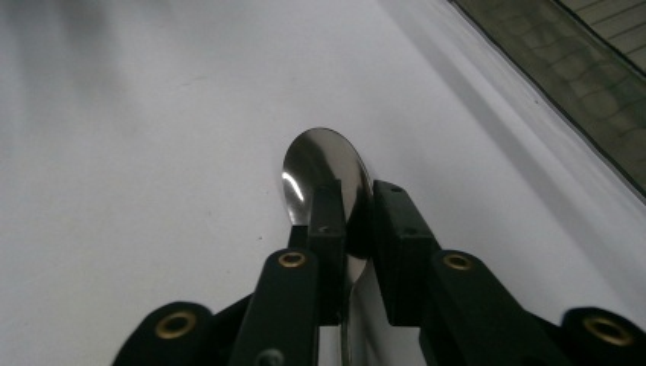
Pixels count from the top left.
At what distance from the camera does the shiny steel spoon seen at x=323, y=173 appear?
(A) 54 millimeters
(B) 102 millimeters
B
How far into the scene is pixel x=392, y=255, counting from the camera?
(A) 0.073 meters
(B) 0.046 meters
A
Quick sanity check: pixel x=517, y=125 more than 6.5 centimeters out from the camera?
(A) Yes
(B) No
A
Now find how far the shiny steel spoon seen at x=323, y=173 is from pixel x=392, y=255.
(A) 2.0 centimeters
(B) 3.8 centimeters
B
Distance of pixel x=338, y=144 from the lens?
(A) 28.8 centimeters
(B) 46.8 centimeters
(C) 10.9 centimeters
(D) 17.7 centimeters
C
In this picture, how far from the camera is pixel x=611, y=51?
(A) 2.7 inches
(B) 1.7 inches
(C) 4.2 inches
C
